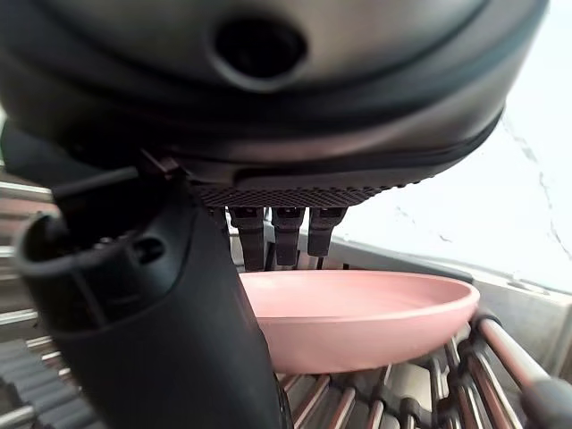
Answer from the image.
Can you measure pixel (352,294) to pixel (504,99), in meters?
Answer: Roughly 0.229 m
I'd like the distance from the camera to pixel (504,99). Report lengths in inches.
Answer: Roughly 2.2 in
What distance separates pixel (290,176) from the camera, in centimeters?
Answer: Roughly 6.7 cm
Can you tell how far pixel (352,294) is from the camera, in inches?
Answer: Roughly 10.4 in
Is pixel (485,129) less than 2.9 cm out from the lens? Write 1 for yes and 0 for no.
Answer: 0
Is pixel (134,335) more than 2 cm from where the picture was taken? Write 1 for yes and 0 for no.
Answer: 1
